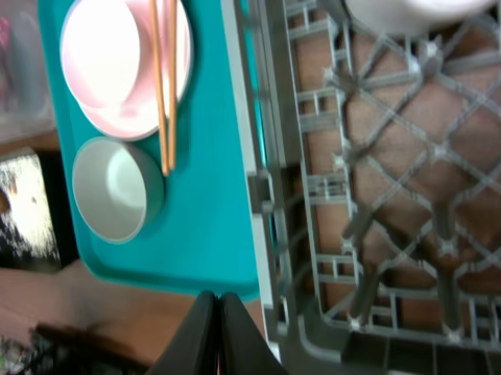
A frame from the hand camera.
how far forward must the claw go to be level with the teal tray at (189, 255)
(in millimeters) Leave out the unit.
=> 255
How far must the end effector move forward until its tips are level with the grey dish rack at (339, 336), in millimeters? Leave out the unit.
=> 137
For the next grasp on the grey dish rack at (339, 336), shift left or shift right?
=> right
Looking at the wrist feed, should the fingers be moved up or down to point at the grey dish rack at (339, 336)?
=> down
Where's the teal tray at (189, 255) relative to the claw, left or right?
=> left
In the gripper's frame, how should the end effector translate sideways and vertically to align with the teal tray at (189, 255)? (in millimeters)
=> left: 34 and down: 168
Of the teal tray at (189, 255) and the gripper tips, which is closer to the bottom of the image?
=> the gripper tips
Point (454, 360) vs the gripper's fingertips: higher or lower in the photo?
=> lower
